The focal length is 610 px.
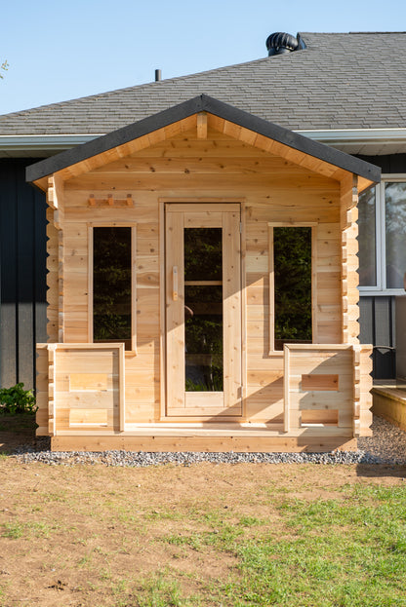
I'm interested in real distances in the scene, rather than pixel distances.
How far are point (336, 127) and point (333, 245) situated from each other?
209 cm

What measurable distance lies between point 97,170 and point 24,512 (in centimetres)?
332

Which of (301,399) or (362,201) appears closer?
(301,399)

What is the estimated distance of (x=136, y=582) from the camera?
9.61 feet

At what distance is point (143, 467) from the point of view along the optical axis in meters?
5.13

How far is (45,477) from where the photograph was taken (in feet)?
15.7

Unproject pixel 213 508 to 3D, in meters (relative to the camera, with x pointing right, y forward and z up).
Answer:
(0.07, 4.11, -1.39)

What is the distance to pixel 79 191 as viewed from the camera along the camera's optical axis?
233 inches

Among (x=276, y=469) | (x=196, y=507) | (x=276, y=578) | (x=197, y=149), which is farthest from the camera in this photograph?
(x=197, y=149)

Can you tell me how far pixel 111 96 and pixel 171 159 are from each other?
11.4 ft

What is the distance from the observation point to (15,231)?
785cm

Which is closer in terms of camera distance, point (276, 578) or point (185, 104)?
point (276, 578)

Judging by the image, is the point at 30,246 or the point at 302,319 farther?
the point at 30,246

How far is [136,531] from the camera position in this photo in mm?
3629

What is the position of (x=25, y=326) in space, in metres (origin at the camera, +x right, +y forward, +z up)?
(-2.28, 7.82, -0.30)

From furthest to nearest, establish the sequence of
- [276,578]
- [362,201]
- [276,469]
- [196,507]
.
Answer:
[362,201], [276,469], [196,507], [276,578]

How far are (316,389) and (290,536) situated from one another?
2789mm

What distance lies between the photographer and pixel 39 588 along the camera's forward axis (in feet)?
9.40

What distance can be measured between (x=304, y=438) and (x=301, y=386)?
47 centimetres

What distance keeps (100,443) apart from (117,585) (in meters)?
2.56

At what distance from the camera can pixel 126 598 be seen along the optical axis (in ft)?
9.05

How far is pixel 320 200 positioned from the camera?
5930mm

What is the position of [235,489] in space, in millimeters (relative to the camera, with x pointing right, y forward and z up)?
(244, 4531, -1390)
